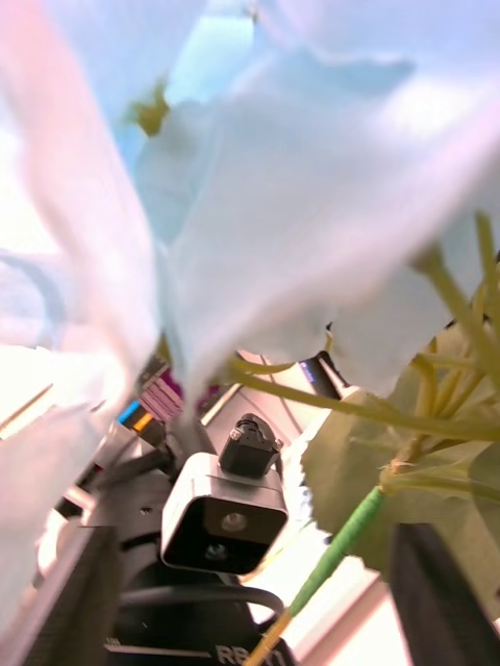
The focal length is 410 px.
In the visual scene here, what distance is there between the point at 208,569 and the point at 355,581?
0.414 m

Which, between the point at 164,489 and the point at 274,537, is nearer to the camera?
the point at 274,537

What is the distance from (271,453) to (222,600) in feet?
0.238

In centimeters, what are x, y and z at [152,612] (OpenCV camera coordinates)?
(-3.8, 11.4, 16.7)

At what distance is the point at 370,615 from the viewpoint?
48.4cm

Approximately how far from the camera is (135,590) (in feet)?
0.564

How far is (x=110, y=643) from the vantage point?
151 mm

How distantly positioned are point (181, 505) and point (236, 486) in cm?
2.2

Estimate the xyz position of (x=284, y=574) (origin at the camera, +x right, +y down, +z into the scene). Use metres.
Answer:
(0.065, 0.389, 0.656)

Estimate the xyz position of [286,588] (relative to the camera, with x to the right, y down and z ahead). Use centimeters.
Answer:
(6.5, 39.2, 62.5)

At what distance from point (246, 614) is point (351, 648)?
1.302 feet

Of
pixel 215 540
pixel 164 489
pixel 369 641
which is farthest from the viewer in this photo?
pixel 369 641

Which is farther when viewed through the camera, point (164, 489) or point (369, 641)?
point (369, 641)

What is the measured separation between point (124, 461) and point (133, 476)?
20mm

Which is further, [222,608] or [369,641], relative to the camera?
[369,641]

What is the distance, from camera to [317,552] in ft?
2.089

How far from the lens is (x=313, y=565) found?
2.029 ft

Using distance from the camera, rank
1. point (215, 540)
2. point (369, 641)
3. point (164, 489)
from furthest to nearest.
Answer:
point (369, 641)
point (164, 489)
point (215, 540)

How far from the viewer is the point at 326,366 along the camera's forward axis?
46.72 inches

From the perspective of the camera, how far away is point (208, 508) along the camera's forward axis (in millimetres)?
152

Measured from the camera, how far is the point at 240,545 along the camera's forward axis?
0.162 metres

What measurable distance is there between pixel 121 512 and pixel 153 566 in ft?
0.185

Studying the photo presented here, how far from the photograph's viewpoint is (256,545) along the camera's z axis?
0.534ft
